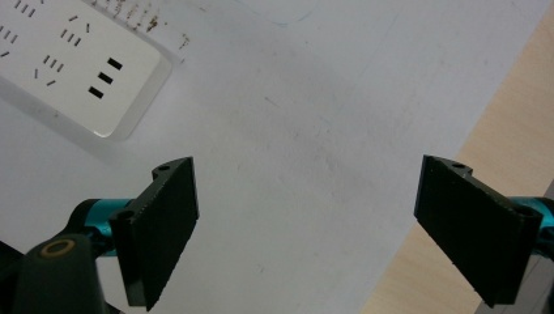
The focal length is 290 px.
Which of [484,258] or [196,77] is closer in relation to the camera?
[484,258]

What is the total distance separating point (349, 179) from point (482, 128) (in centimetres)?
15.1

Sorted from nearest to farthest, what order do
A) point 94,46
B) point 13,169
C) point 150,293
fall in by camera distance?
point 150,293
point 94,46
point 13,169

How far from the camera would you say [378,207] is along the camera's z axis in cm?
27.3

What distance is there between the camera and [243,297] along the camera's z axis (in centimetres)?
26.5

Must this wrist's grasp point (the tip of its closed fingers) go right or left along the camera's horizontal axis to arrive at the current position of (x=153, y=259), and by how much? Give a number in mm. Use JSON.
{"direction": "left", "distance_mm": 40}

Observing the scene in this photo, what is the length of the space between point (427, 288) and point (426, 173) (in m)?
0.251

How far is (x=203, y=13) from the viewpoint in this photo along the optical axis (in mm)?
264

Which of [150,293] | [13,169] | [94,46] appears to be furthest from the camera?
[13,169]

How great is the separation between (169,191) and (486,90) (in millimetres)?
319

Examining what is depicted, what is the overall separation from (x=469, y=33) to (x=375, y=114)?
0.126 meters

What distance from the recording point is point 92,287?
0.049 metres

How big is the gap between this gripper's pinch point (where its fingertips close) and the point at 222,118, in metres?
0.169

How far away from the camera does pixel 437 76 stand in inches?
10.88

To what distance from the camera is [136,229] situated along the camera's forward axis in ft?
0.211

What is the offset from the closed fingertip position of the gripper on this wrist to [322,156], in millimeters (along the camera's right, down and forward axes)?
(34, -7, 157)

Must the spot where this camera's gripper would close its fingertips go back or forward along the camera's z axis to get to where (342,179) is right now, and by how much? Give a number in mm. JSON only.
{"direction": "forward", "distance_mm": 158}

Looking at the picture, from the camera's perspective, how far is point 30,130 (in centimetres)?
25.6

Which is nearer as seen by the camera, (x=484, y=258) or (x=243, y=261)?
(x=484, y=258)

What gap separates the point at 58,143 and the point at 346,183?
26.9cm

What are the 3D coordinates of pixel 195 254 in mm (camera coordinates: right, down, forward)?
(-75, 91, 263)

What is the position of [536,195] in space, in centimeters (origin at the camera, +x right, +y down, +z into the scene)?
(26.9, 4.0, 29.2)

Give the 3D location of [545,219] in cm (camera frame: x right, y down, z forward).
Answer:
(6.9, 1.6, 7.3)

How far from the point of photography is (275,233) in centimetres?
26.7

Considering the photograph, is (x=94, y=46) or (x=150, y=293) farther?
(x=94, y=46)

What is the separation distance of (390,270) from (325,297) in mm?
72

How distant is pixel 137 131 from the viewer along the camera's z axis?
0.261 m
